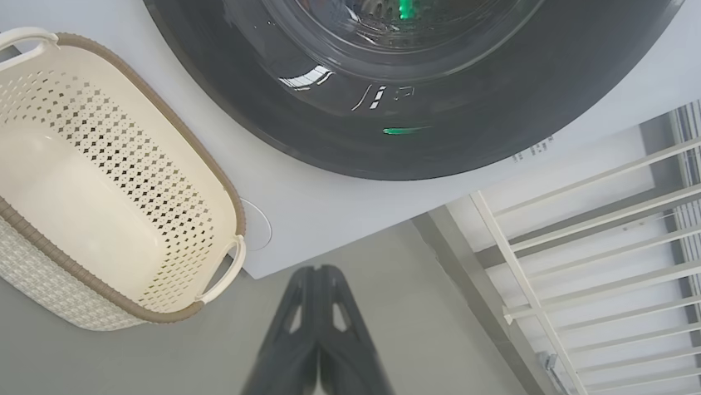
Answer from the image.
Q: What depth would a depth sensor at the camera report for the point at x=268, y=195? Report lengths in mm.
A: 536mm
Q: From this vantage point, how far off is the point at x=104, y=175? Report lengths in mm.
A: 506mm
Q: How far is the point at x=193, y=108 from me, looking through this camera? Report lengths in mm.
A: 470mm
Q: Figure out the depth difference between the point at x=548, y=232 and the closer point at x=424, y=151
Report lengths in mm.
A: 1196mm
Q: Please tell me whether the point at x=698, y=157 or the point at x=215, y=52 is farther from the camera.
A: The point at x=698, y=157
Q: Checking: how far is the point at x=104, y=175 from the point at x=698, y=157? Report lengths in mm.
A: 1680mm
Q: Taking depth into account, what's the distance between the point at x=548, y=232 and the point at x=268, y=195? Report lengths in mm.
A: 1397mm
